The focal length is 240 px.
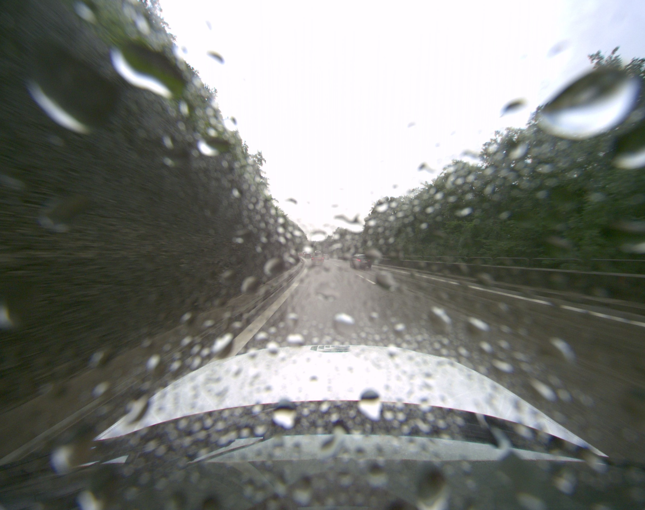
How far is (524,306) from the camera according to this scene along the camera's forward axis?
664 cm

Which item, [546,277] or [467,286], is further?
[467,286]

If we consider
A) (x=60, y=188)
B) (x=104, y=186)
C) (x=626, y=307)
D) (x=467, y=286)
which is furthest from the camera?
(x=467, y=286)

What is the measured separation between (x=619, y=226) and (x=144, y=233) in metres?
18.1

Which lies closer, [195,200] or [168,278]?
[168,278]

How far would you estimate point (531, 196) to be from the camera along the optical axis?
20.7m

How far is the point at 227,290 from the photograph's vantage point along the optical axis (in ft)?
24.1

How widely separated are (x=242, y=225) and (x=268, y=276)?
3.15 metres

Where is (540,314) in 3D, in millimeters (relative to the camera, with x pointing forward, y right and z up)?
(5793, 5126, -1437)

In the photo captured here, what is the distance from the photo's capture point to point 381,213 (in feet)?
215

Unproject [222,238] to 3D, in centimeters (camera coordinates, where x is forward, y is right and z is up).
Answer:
(807, -349, 50)

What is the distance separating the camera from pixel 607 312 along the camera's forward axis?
5.78 meters

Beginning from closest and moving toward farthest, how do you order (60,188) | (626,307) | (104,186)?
(60,188) → (104,186) → (626,307)

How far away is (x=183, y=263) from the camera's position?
18.2 ft

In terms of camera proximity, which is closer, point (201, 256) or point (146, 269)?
point (146, 269)

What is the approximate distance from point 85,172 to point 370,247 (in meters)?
54.7

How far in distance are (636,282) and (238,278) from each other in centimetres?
1144

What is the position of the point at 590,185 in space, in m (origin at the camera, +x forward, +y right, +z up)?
(15.03, 16.41, 4.17)

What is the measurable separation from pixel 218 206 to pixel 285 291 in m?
4.08

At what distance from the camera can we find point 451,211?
113 feet

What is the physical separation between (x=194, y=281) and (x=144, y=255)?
147 centimetres

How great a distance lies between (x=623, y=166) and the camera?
10.6 metres

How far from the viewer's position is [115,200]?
404 centimetres
